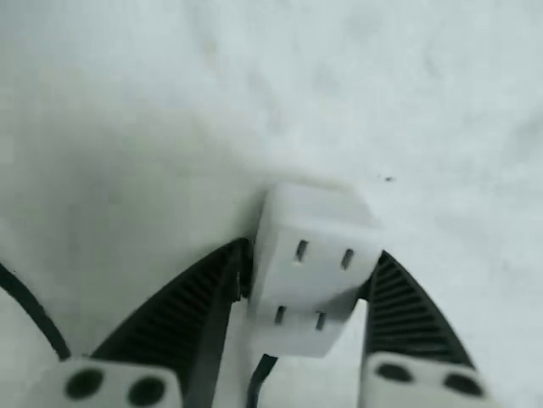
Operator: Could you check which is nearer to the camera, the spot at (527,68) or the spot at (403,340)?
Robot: The spot at (403,340)
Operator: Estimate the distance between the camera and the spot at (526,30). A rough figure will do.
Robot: ~11 centimetres
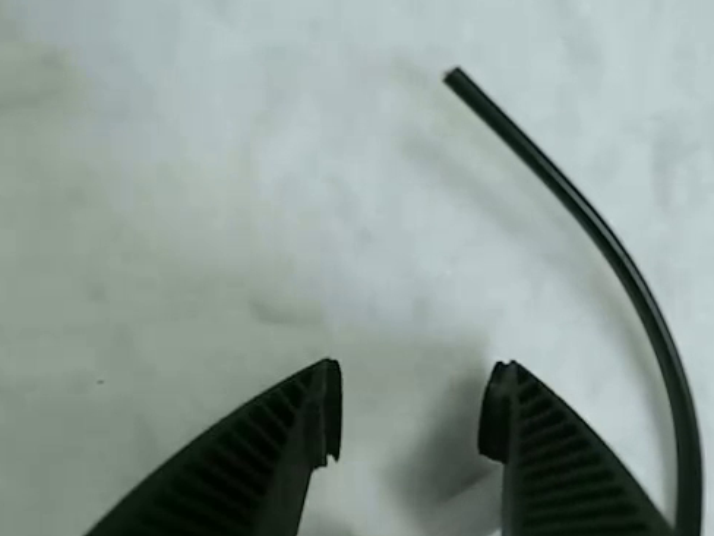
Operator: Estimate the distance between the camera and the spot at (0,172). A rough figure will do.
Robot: ~14 centimetres
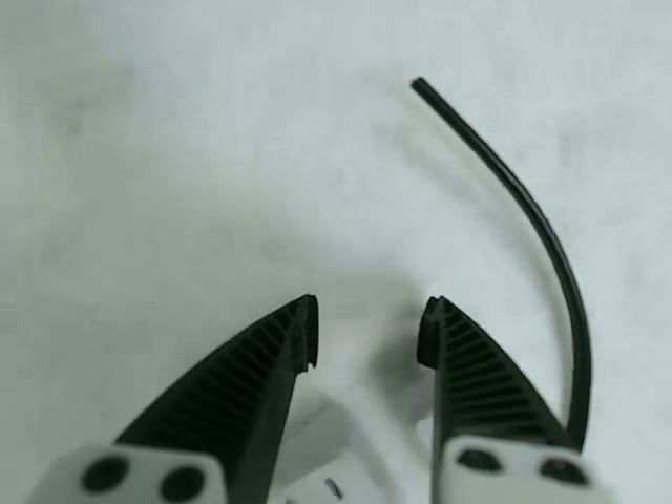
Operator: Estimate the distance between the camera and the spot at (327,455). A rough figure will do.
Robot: ~14 centimetres
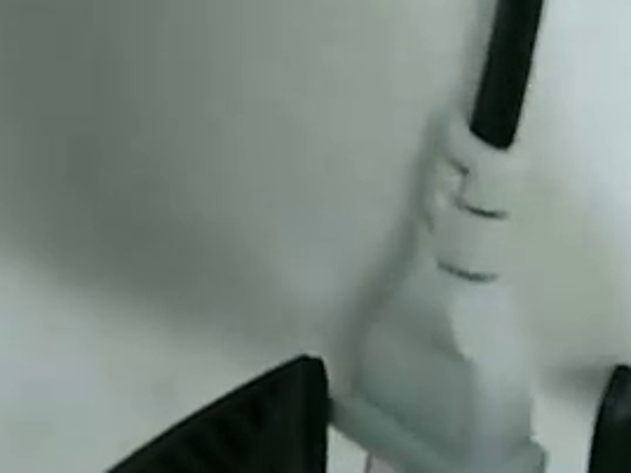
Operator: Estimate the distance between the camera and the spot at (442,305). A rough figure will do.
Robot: ~13 centimetres
